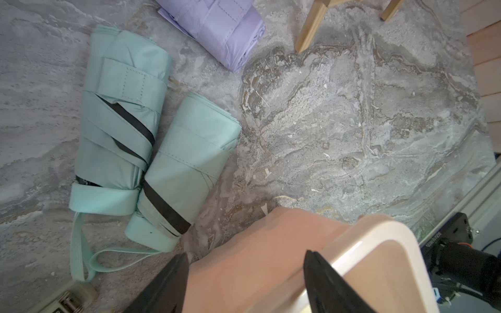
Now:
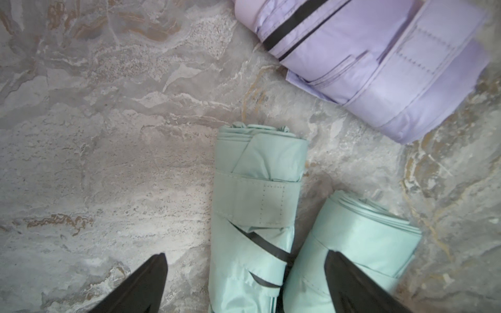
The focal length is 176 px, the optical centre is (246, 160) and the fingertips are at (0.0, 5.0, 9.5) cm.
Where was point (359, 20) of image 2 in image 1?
out of view
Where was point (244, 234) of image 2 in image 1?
[108, 104]
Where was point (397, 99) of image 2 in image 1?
[220, 33]
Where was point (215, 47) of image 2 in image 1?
out of view
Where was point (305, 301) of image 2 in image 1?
[161, 164]
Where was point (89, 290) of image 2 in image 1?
out of view
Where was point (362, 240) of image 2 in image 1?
[201, 119]
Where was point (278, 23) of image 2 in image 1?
out of view
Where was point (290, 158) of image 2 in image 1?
[153, 59]
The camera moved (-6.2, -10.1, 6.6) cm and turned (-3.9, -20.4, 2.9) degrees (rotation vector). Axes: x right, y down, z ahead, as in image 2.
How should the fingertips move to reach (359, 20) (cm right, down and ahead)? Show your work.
In image 1: out of view, so can't triangulate
Depth ≈ 10.4 cm
Right of the camera ≈ 6.8 cm
Down from the camera ≈ -7.8 cm
From the fingertips = (right, down, depth) - fingertips = (6.8, -7.8, 10.4) - (0.0, 5.0, 9.5) = (6.8, -12.8, 0.9) cm
If I closed now, would that point be between the fingertips? no
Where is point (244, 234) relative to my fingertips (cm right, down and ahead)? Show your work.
In image 1: (108, 104)
Lens distortion: small
Without the rotation = (108, 104) rotated by (3.9, 20.4, -2.9) degrees = (186, 106)
Shift in y = 106 - 234 = -128 px
Pixels from centre = 106 - 160 = -54 px
Depth = (focal length × move down - pixels from centre × move ahead) / shift = (176 × (-10.1) - (-54) × 6.6) / (-128) = (-1777.6 - (-356.4)) / (-128) = -1421.2 / (-128) = 11.1 cm
Right of the camera ≈ -0.1 cm
Down from the camera ≈ 4.4 cm
From the fingertips = (right, down, depth) - fingertips = (-0.1, 4.4, 11.1) - (0.0, 5.0, 9.5) = (-0.1, -0.6, 1.6) cm
If I closed now, would that point be between the fingertips? no
